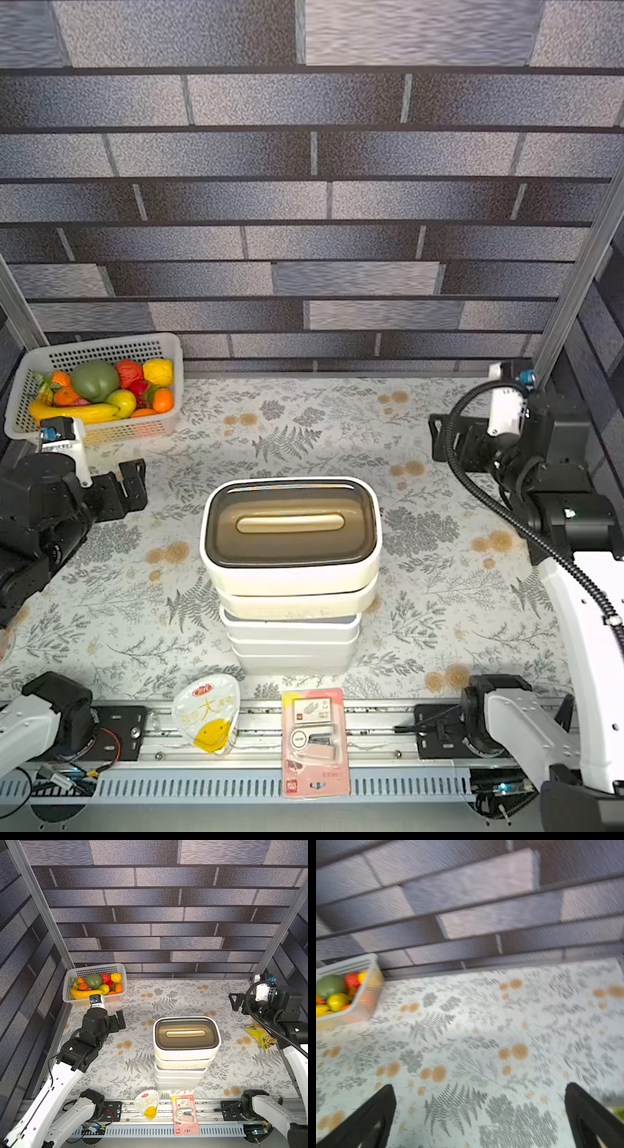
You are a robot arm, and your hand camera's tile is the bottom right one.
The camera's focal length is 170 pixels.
[request] Compute the depth of the point at (401, 943) in camera coordinates. Answer in m.
[reply] 0.649 m.
[request] What's the camera depth reading for the point at (487, 934), in m?
[reply] 0.562 m.
[request] Can you tell how far the point at (431, 996) is from the camera, in m?
[reply] 0.626 m.
[request] Along the viewing direction, how far away is the point at (595, 1012), in m?
[reply] 0.423 m.
[request] What is the distance between the camera and the point at (455, 1041), in m?
[reply] 0.492 m.
